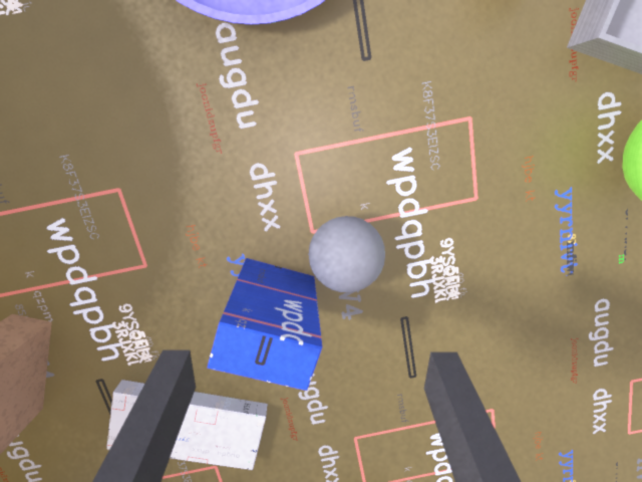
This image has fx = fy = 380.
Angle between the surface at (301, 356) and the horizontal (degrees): 0
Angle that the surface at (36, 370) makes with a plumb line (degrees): 0
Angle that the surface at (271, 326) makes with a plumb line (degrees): 0
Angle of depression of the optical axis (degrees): 74
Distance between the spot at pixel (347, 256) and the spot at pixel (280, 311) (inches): 1.7
